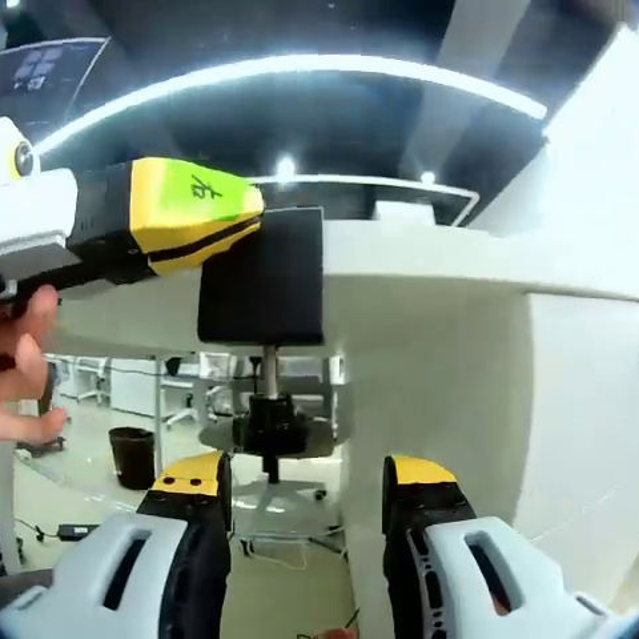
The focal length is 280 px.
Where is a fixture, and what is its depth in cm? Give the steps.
Pixel: (265, 280)
Opposite edges: (260, 226), (260, 345)
Apparent size = 345 - 226 = 119 px
Real size: about 4.7 cm
Distance = focal length * real size / apparent size = 280 * 4.7 / 119 = 11.1 cm
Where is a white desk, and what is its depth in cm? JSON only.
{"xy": [443, 286], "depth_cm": 12.0}
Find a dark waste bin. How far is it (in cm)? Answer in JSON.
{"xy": [132, 455], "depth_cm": 99.8}
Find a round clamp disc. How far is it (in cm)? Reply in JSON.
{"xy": [270, 433], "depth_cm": 11.3}
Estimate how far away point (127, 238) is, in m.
0.067
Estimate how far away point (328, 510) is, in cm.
98.7
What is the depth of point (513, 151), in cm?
203.0
